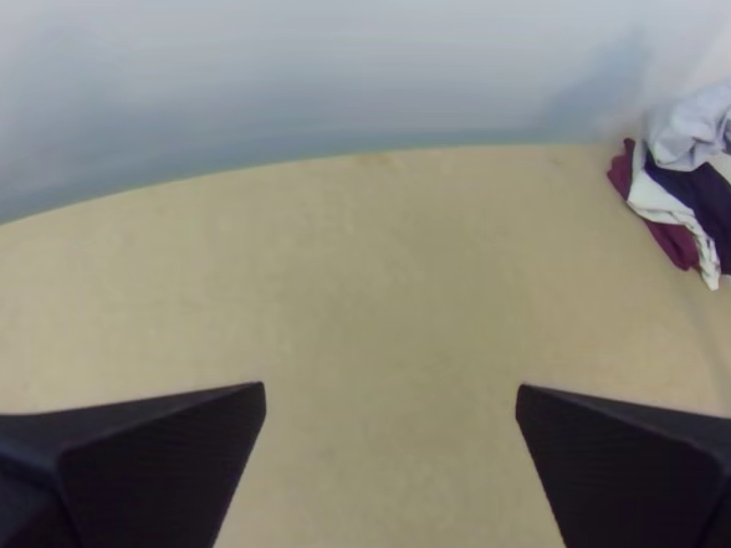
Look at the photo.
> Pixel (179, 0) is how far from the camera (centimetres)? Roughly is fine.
36 centimetres
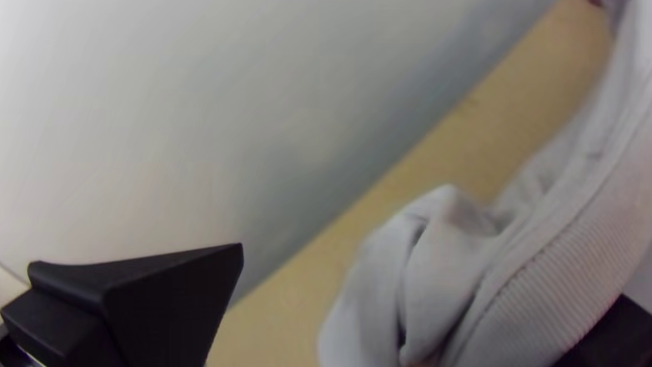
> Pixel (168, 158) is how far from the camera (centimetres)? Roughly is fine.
40 centimetres
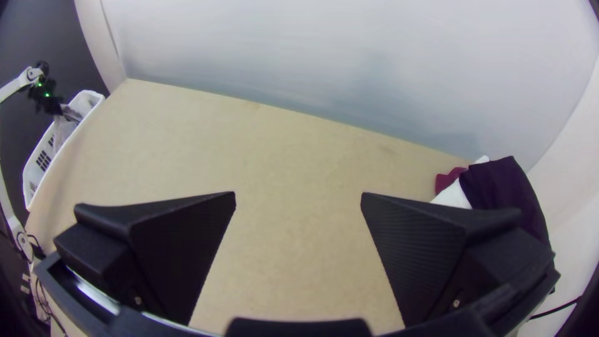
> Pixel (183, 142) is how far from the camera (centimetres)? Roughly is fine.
40 centimetres
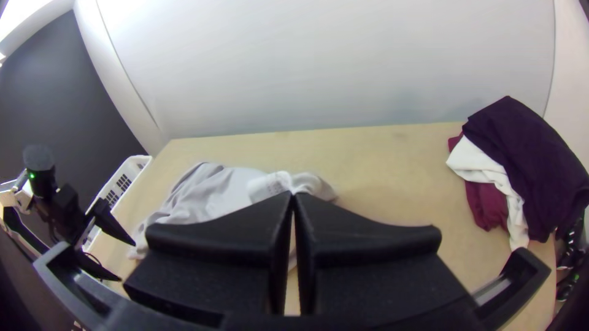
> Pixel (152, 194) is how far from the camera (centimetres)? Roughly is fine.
56 centimetres
